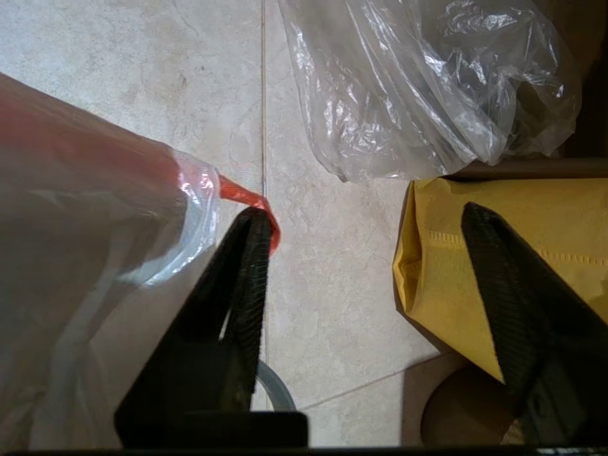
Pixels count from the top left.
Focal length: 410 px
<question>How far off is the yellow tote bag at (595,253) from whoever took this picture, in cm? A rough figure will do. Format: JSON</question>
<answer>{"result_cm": 29}</answer>
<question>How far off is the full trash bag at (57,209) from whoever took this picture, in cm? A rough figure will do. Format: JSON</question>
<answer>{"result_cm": 24}</answer>
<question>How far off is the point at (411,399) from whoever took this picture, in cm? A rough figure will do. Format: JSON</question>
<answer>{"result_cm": 49}</answer>
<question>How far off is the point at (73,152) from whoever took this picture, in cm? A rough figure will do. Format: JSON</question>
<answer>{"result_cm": 25}</answer>
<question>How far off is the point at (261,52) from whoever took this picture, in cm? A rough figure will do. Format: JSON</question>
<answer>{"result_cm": 33}</answer>
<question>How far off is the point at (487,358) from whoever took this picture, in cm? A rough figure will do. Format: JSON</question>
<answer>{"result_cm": 41}</answer>
